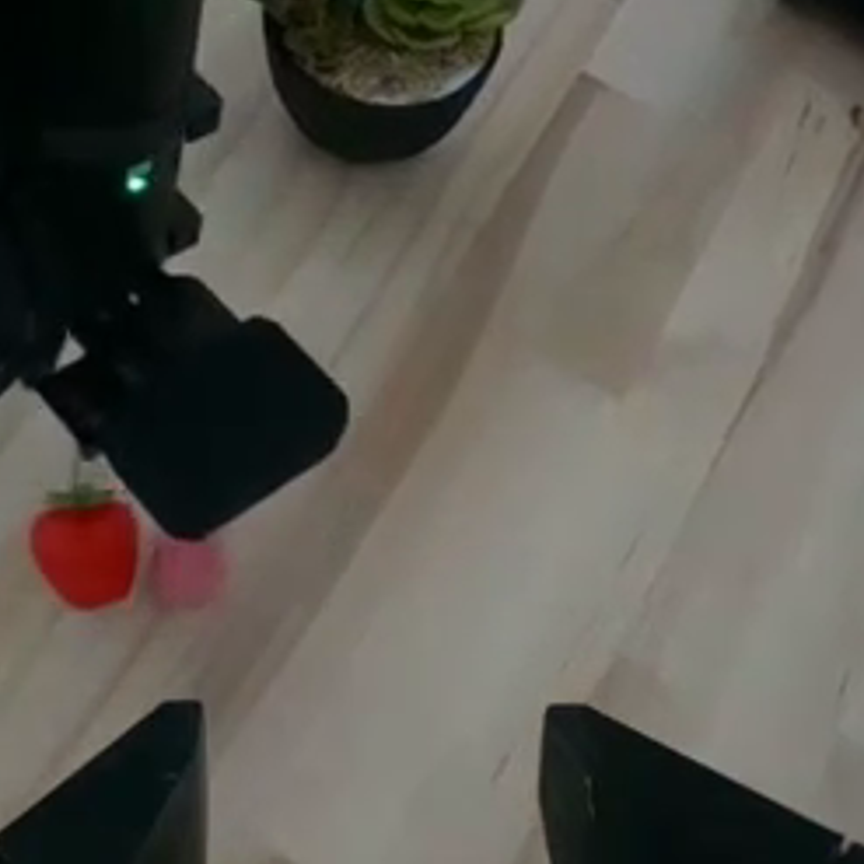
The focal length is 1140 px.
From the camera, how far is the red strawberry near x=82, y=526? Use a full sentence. The red strawberry near x=82, y=526 appears at a camera distance of 16.4 in.
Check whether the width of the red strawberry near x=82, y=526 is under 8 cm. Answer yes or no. Yes
